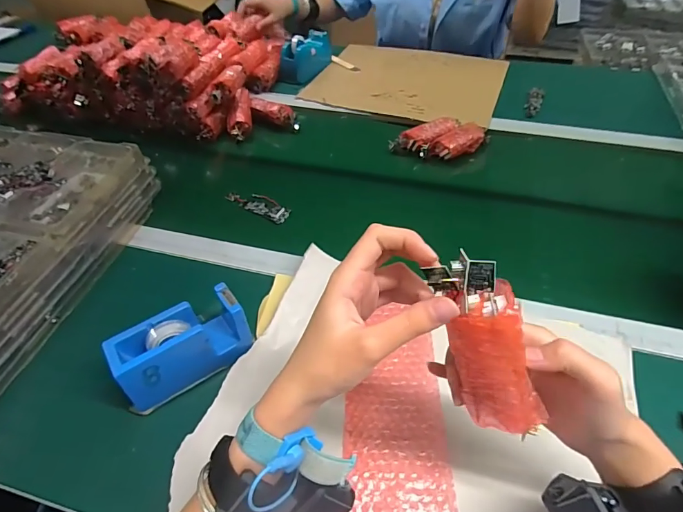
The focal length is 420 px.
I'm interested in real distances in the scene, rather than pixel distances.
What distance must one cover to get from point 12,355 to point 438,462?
0.448 metres

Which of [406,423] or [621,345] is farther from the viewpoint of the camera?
[621,345]

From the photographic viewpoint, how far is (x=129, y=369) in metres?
0.373

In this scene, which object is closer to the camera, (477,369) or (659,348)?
(477,369)

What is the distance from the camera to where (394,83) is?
2.982 feet

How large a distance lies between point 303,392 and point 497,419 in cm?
12.4

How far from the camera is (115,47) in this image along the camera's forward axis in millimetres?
800

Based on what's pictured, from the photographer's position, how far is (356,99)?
86.9 cm

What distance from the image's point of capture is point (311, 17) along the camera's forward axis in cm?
108.9

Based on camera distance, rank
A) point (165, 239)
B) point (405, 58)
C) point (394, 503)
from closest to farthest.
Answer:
point (394, 503) → point (165, 239) → point (405, 58)

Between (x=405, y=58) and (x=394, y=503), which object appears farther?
(x=405, y=58)

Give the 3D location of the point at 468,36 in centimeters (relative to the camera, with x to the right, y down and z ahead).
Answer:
(31.6, -54.7, 105.1)

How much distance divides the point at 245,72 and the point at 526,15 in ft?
2.169

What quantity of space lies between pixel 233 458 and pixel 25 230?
1.554 ft

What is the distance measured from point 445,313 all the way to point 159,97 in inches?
29.42

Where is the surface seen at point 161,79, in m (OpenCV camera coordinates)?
(-0.315, -0.309, 0.721)

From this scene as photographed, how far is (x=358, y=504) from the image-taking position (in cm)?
34.8

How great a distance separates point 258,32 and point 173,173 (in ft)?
1.304

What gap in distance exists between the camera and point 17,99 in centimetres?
82.8

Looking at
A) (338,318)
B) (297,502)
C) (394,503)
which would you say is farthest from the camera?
(394,503)

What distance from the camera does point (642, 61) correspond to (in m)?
1.281

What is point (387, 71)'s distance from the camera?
94.6cm

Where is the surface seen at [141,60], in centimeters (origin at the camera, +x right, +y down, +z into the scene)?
(-36.4, -35.6, 74.9)
